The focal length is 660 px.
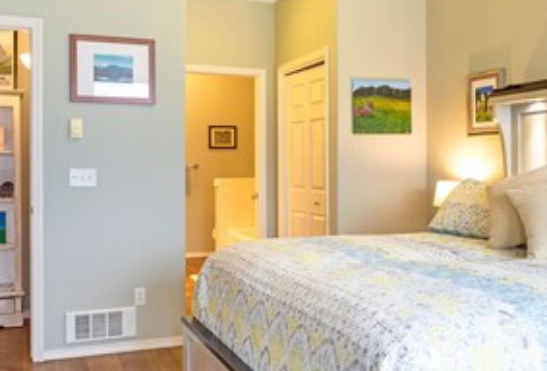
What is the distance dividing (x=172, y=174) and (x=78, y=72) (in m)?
0.84

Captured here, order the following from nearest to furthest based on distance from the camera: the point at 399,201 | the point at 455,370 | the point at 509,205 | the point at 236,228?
the point at 455,370
the point at 509,205
the point at 399,201
the point at 236,228

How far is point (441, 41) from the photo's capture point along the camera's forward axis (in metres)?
4.59

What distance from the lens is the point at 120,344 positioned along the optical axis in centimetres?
417

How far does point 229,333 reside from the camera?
2623 millimetres

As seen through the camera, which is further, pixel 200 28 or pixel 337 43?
pixel 200 28

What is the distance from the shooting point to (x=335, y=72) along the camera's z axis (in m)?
4.58

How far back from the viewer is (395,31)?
4.71 metres

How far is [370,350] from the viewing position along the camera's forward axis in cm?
154

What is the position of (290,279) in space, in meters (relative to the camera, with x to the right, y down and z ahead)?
(0.06, 0.32, 2.23)

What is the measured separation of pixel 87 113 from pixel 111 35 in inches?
19.7

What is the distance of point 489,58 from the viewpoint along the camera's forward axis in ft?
13.5

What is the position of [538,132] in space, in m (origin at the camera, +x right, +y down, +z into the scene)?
(1.50, -0.30, 3.62)

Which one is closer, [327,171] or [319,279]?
[319,279]

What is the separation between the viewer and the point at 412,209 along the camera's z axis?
4.80 m

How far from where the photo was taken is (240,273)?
261 cm

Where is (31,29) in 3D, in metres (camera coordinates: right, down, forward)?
(-1.41, -0.92, 3.95)

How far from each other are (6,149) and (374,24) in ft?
9.35

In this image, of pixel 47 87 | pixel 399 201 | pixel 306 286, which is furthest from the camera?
pixel 399 201

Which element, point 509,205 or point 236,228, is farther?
point 236,228

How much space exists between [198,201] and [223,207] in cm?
38

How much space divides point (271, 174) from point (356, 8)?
5.51 ft

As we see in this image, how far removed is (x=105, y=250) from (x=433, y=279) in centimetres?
259
